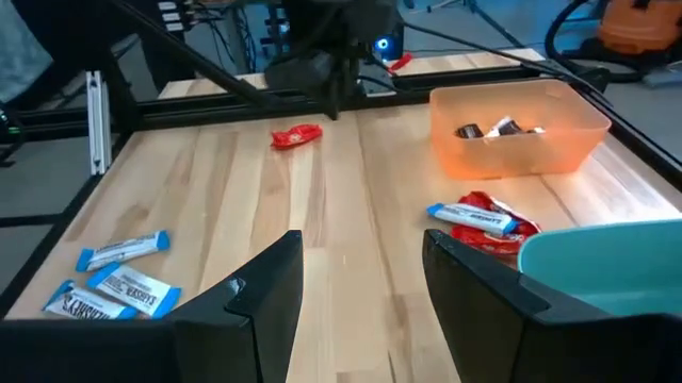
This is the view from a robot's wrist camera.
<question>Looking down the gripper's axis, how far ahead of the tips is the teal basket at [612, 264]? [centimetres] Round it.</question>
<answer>15 cm</answer>
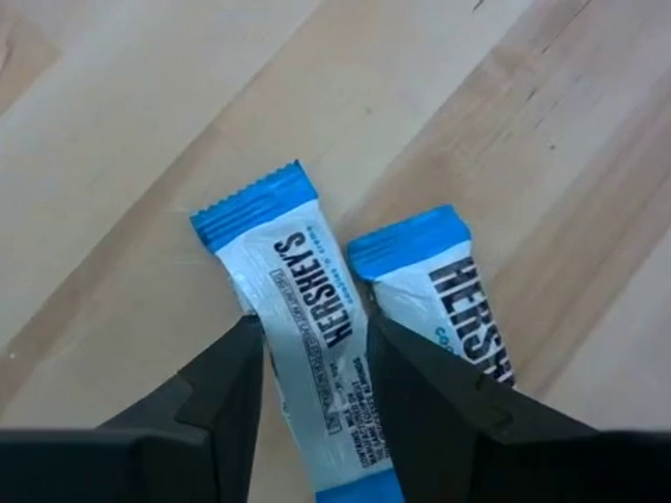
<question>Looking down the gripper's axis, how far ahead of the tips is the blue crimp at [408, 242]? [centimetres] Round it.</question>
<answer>2 cm</answer>
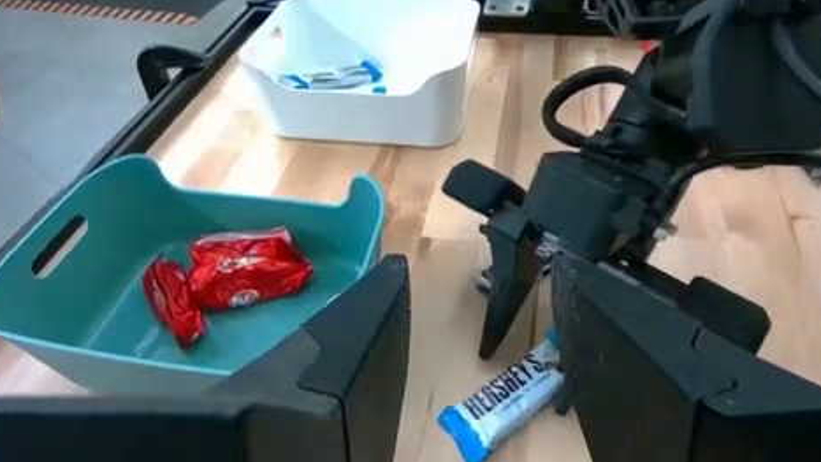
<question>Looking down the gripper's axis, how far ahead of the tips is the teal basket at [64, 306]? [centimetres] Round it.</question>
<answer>20 cm</answer>
